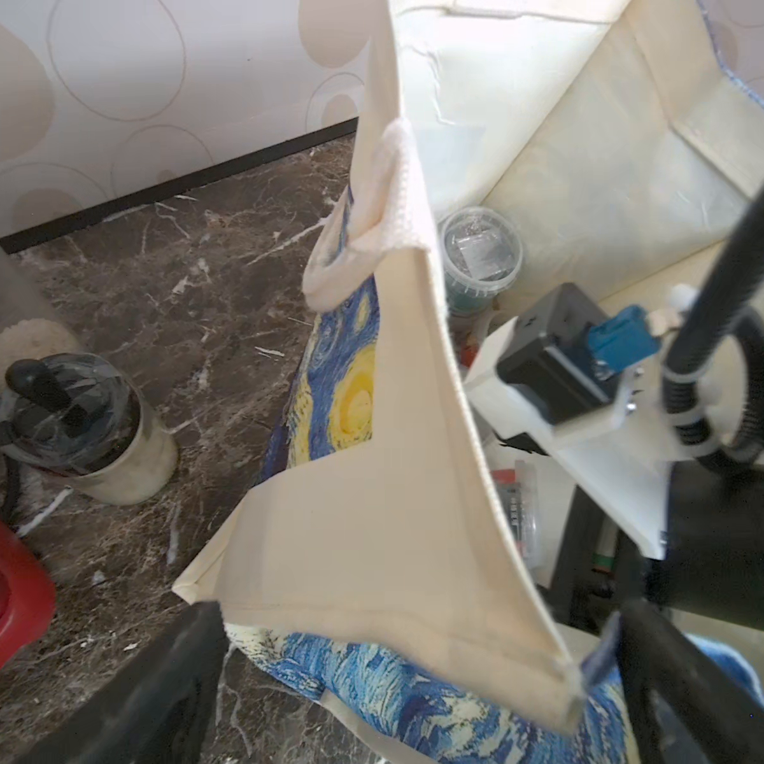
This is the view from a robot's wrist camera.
In this picture, the small black-capped bottle at (79, 423) is left of the gripper or right?
Answer: left
how far do I still have to push forward to be even with the small black-capped bottle at (79, 423)
Answer: about 5.3 inches
